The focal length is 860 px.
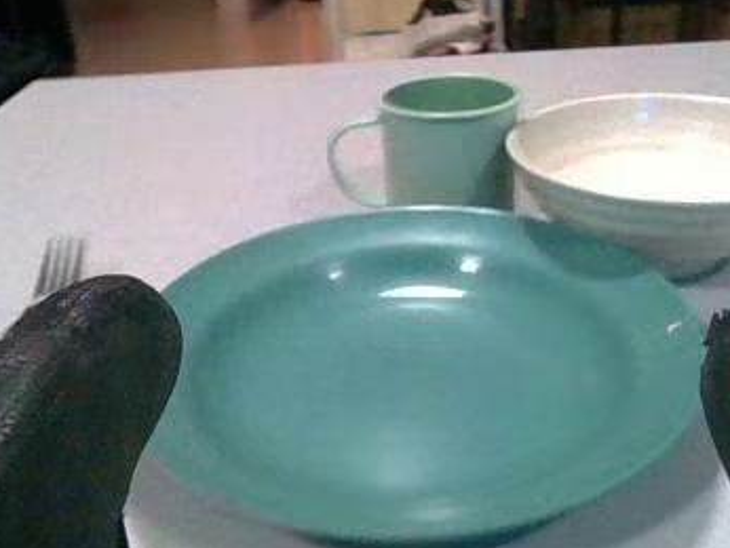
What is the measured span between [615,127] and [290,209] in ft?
0.642

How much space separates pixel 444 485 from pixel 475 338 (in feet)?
0.295

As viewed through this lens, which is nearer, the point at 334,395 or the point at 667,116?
the point at 334,395

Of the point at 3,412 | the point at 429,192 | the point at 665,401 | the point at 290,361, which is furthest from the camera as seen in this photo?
the point at 429,192

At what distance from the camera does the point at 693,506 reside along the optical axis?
0.928ft

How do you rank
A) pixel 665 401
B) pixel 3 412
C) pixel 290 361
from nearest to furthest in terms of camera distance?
pixel 3 412
pixel 665 401
pixel 290 361

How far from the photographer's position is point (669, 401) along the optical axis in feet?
0.963

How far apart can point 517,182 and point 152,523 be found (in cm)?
26.1

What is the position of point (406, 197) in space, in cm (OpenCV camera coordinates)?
(2.2, -4.2, 47.0)

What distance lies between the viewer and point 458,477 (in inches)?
11.68

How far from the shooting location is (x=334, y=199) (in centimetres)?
53.2

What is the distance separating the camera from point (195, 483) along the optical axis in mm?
266

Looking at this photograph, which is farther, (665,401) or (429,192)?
(429,192)

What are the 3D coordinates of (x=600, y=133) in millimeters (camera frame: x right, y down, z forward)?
(132, -79, 480)

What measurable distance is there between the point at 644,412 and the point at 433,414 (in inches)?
3.07

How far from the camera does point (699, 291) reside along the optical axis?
1.320 feet

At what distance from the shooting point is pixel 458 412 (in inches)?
12.95

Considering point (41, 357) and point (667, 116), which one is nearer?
point (41, 357)

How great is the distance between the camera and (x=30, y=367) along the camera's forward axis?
0.072 m

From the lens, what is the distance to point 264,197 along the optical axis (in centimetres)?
53.8

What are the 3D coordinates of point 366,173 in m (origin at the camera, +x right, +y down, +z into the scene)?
(0.000, -0.066, 0.560)

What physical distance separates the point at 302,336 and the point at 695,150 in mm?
244

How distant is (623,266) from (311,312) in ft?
0.462
